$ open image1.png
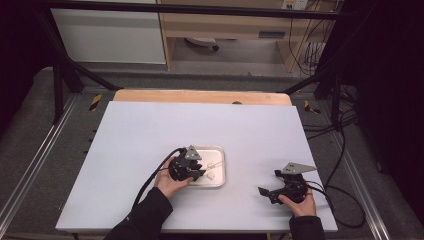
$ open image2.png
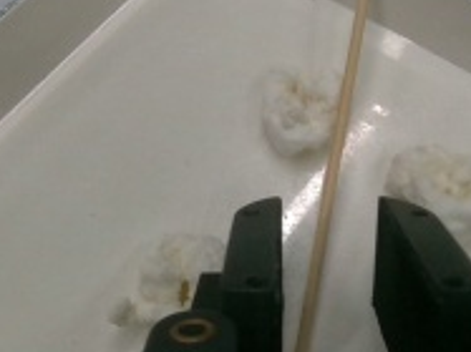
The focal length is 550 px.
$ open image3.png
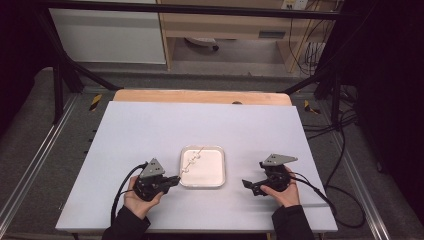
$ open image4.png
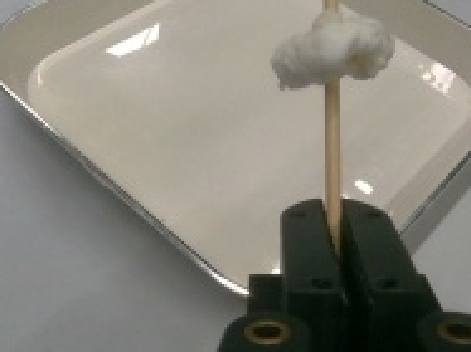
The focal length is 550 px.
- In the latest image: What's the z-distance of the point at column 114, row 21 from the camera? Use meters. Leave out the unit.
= 0.226
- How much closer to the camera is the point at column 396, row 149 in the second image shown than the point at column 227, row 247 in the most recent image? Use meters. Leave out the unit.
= 0.034
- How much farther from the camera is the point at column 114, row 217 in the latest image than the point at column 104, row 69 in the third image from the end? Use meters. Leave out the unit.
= 0.026
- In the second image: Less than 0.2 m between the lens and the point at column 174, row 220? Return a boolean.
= True
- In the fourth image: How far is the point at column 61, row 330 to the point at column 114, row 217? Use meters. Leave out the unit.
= 0.039
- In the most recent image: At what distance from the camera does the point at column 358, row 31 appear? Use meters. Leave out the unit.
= 0.089
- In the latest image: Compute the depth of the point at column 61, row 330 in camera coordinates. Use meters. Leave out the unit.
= 0.149
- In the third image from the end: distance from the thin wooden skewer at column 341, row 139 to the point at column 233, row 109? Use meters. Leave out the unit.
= 0.028
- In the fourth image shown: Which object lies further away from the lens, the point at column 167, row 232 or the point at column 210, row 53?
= point at column 210, row 53
